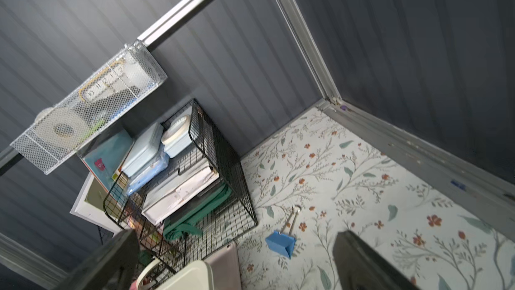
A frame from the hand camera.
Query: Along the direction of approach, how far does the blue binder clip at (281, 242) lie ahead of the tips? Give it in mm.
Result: 195 millimetres
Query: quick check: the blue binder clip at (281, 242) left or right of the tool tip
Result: right
